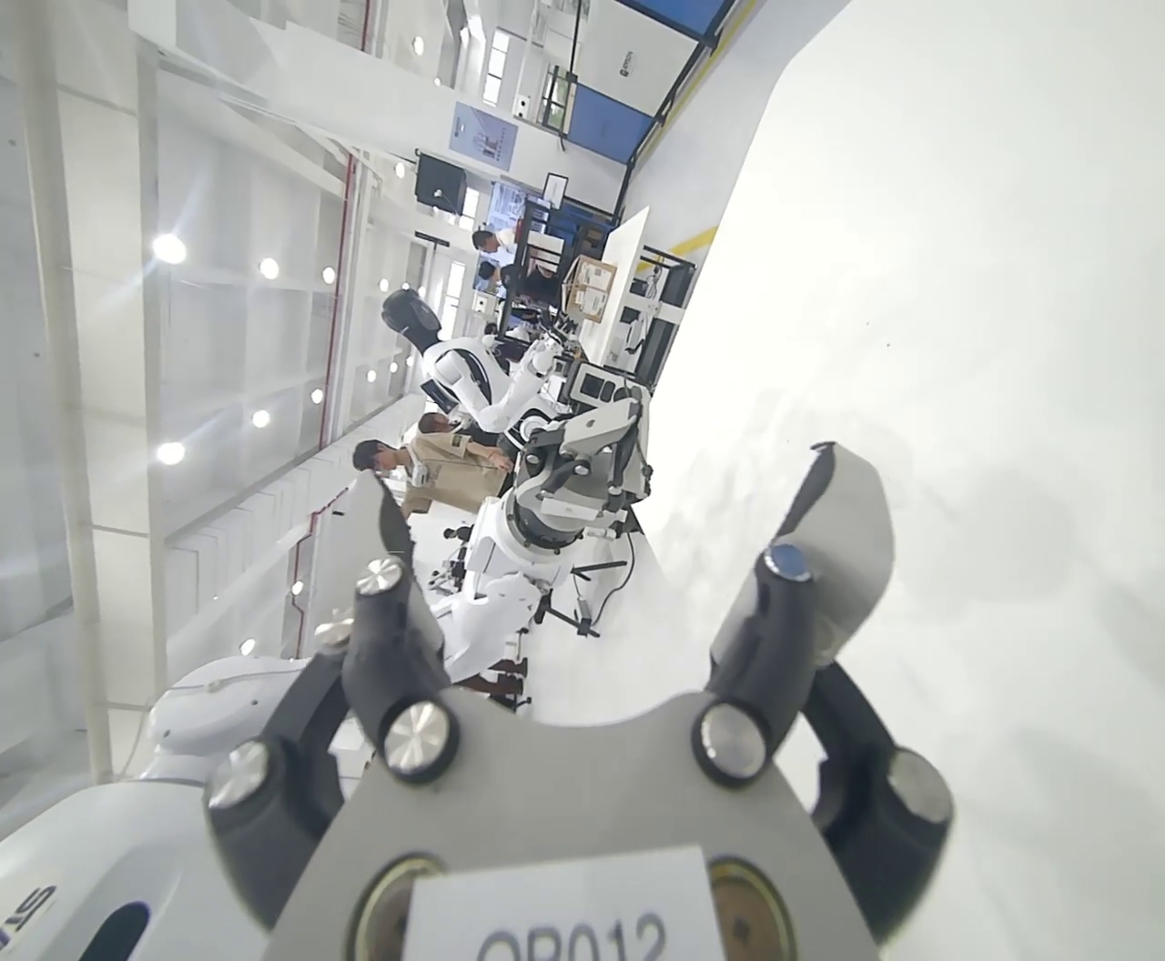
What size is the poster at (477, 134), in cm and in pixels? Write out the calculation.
Actual size ≈ 63.0 cm
Opposite edges: (453, 125), (513, 149)
Apparent size = √((513 − 453)² + (149 − 125)²) = 65 px
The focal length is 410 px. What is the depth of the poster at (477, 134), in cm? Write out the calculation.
Depth = focal length × actual size / apparent size = 410 × 63.0 / 65 = 397.4 cm
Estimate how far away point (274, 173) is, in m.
3.889
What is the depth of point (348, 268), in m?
4.906
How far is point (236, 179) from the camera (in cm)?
356.2
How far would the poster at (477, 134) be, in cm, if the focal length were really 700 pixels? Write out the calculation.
Depth = focal length × actual size / apparent size = 700 × 63.0 / 65 = 678.5 cm
